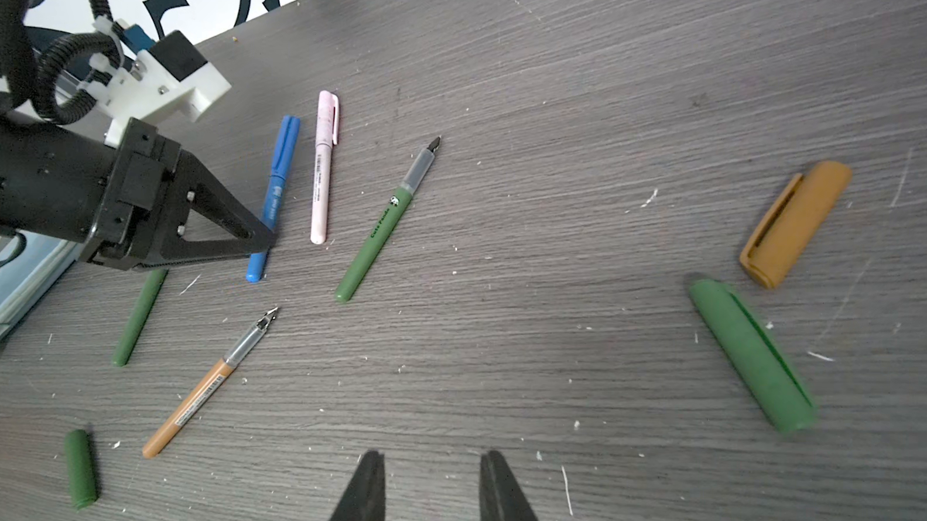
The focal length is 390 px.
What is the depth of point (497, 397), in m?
0.195
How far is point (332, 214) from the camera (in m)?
0.297
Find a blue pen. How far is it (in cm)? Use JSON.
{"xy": [289, 129], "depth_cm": 35.1}
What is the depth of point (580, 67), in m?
0.259
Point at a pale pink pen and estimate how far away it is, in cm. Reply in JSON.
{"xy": [328, 102], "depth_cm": 34.0}
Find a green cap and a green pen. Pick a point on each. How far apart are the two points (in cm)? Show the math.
Green cap: pixel (758, 359), depth ≈ 15.2 cm
Green pen: pixel (402, 195), depth ≈ 26.3 cm
Difference across the image ≈ 16.5 cm
Depth difference = 26.3 − 15.2 = 11.1 cm
Straight-line distance = √(difference across the image² + depth difference²) = √(16.5² + 11.1²) = 19.9 cm
